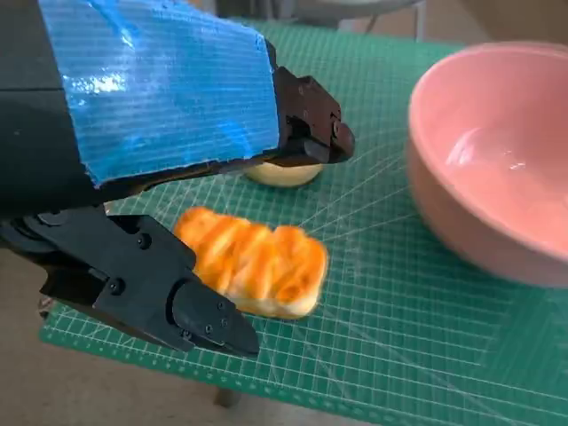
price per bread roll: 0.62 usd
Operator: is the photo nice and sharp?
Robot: not really, it's a bit soft and blurry overall.
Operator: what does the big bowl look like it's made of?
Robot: it looks like smooth, slightly shiny plastic.
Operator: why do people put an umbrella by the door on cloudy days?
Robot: so they remember to take it in case it rains.
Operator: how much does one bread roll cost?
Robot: 0.62 usd
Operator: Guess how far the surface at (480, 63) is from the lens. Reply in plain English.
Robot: The camera sees the surface at (480, 63) at a depth of 26.8 centimeters.
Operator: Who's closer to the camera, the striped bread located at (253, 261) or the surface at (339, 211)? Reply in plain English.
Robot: Comparing the striped bread located at (253, 261) and the surface at (339, 211), the smaller distance from the camera belongs to the striped bread located at (253, 261).
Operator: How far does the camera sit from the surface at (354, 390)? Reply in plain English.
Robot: The surface at (354, 390) has a depth from the camera of 22.3 centimeters.
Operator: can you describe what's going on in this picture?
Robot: a black gripper with blue tape on it is reaching over a table covered by a green mat with grid lines. a golden-brown striped bread sits near its fingers, and another pale, rounded item is partly hidden behind the gripper. a big pink bowl is off to the right.
